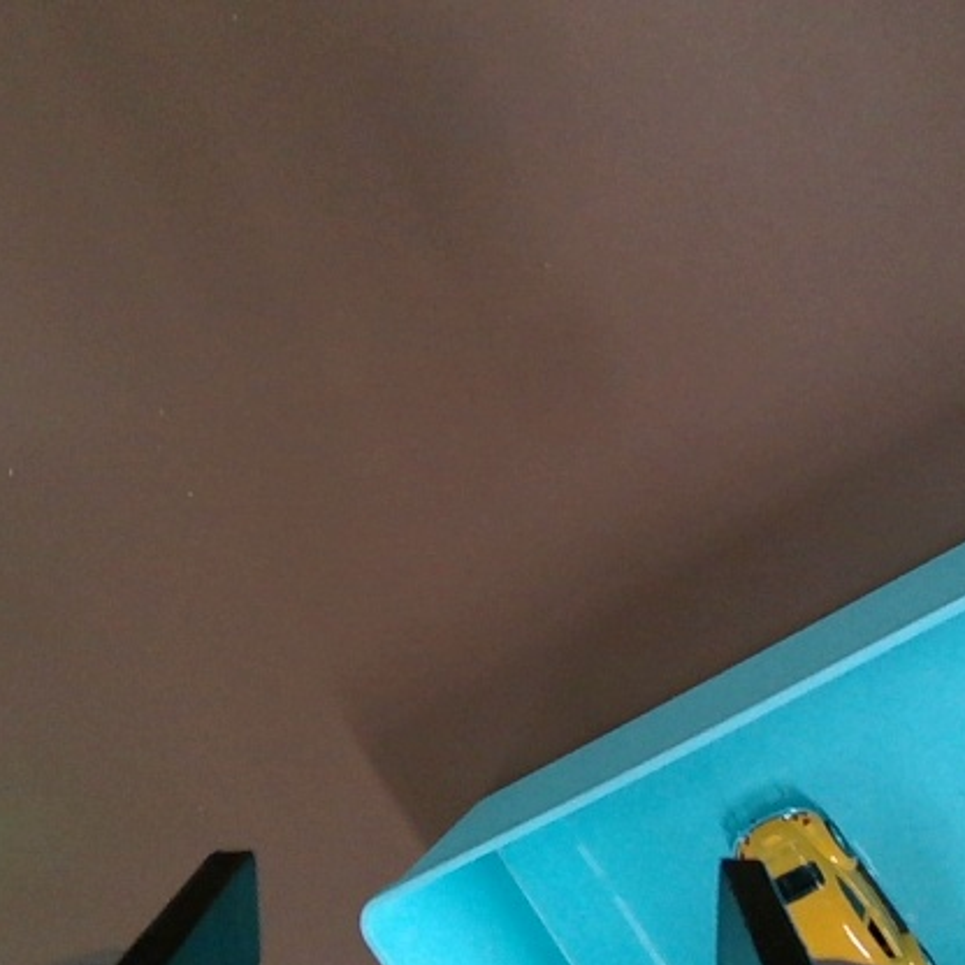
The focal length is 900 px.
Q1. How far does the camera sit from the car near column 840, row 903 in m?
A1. 0.362

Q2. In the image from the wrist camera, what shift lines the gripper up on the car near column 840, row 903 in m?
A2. right by 0.129, then down by 0.102

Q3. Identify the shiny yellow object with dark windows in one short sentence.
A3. It is a toy car.

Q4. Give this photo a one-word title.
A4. Parked

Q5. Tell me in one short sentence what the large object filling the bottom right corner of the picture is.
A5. It is a blue open box or tray with raised sides.

